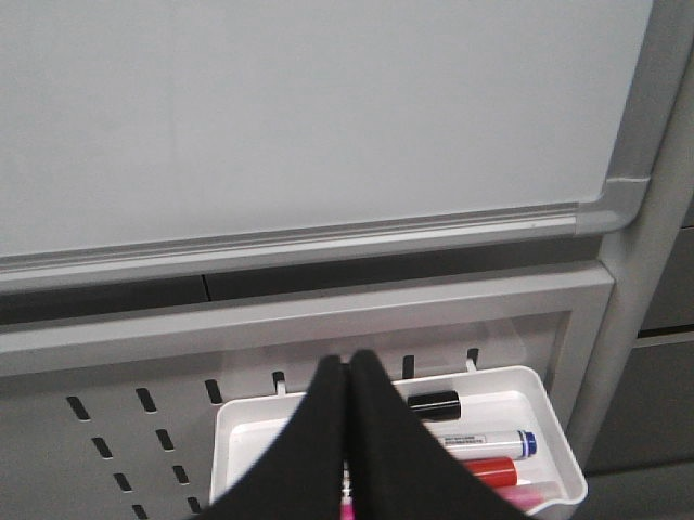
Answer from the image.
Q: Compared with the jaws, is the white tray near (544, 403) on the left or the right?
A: right
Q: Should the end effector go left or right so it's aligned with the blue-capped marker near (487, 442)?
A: right
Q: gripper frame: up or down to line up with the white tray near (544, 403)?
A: down
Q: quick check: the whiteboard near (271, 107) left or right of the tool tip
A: left
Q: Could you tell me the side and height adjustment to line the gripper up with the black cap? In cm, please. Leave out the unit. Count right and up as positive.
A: [5.5, -13.8]
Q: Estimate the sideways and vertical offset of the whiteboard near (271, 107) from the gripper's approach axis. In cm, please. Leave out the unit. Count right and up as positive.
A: [-3.1, 4.9]
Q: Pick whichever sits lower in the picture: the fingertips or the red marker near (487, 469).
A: the red marker near (487, 469)
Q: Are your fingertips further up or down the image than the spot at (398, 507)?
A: up
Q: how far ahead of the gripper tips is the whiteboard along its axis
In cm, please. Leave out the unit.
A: 12.3
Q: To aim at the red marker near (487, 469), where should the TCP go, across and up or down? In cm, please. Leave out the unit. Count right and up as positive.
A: [7.7, -14.7]
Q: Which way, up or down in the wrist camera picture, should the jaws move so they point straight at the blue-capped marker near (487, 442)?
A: down
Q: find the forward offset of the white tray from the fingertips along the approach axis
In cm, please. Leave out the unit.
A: 16.5
